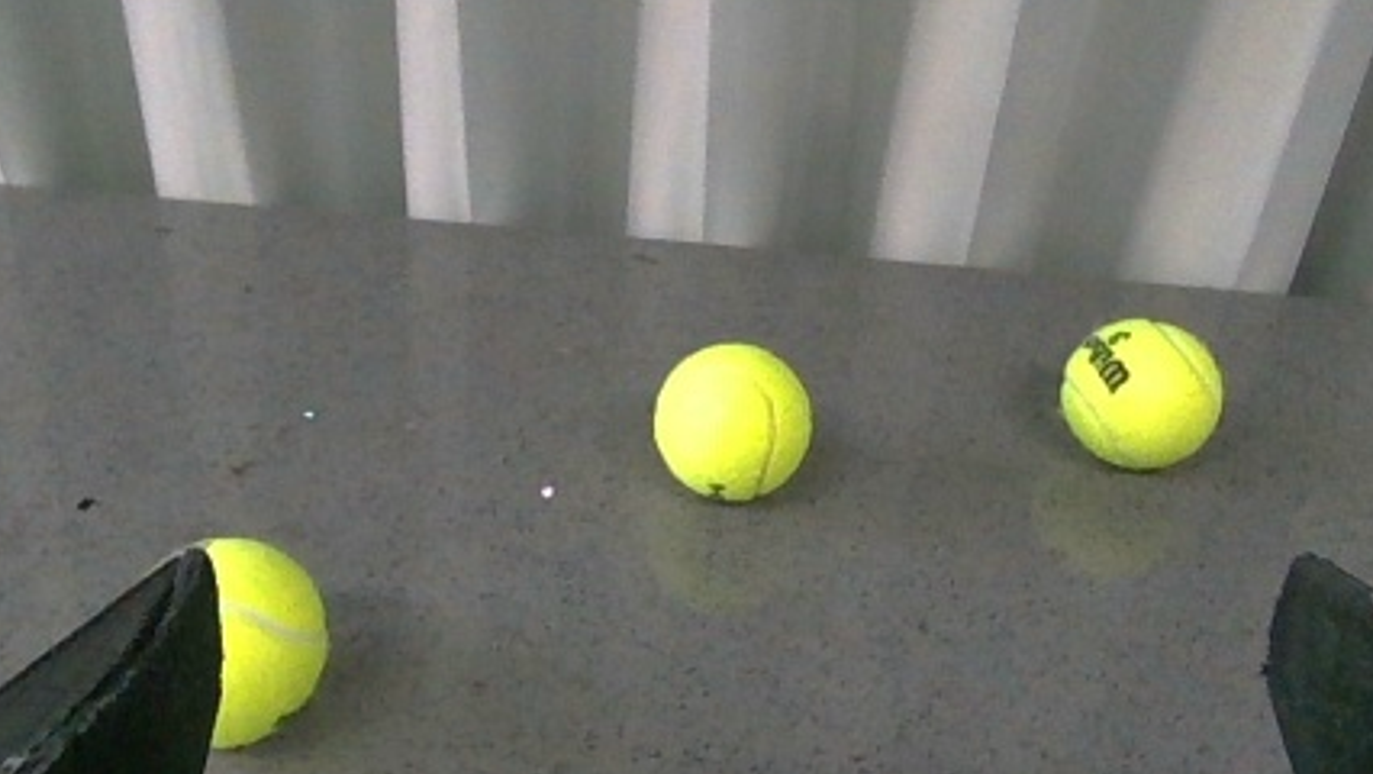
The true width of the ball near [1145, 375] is 6.8 centimetres.
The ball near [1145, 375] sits 56.4 centimetres from the camera.
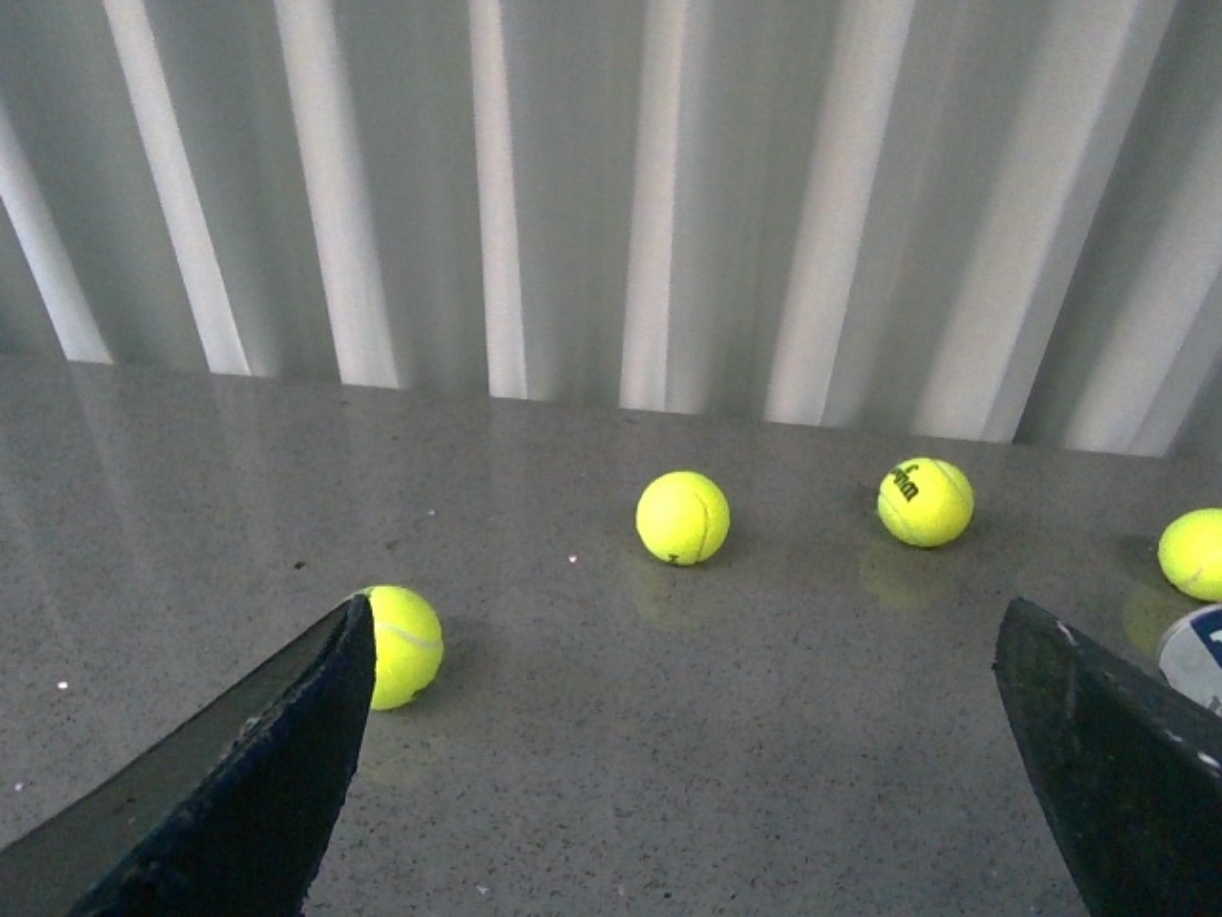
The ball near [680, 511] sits 53.0 centimetres from the camera.
